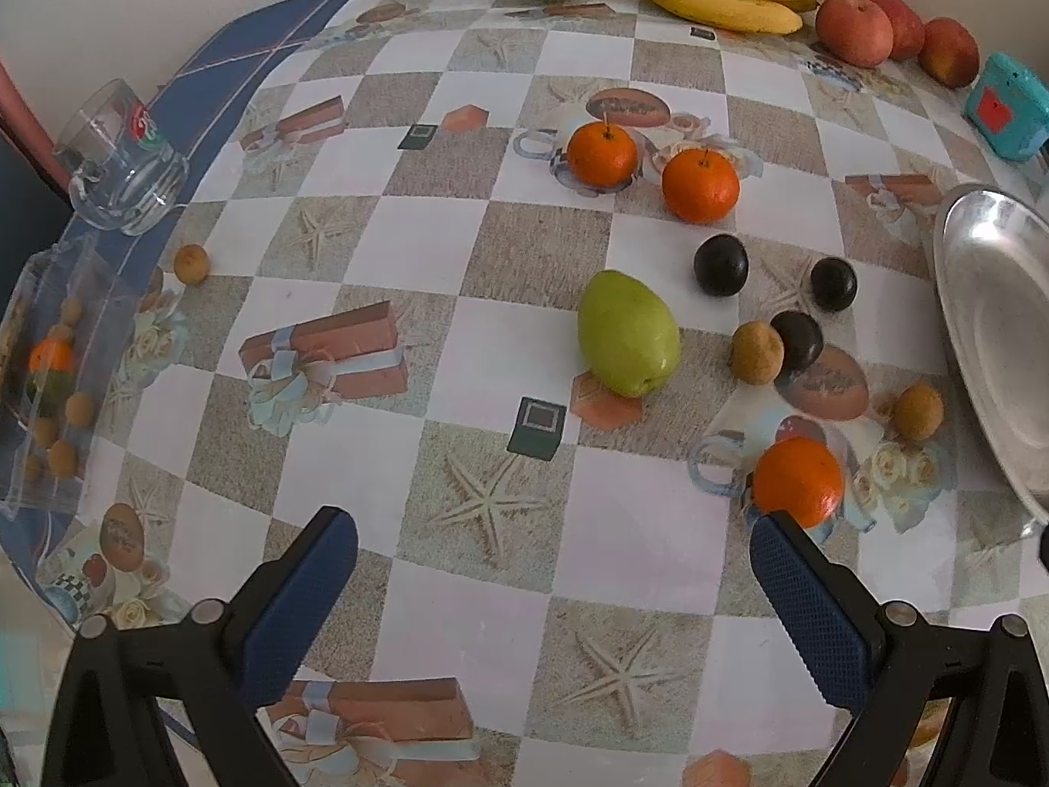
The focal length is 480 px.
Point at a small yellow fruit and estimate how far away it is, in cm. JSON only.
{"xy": [921, 407], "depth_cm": 17.1}
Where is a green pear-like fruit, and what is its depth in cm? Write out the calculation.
Location: (625, 327)
Opposite edges: (583, 292), (667, 376)
Size in pixels = sqrt((667 - 583)^2 + (376 - 292)^2) = 119 px
Actual size ≈ 4.8 cm
Depth = focal length * actual size / size in pixels = 480 * 4.8 / 119 = 19.4 cm
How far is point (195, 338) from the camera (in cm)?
22.9
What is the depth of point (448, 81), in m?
0.29
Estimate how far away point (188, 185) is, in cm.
28.4
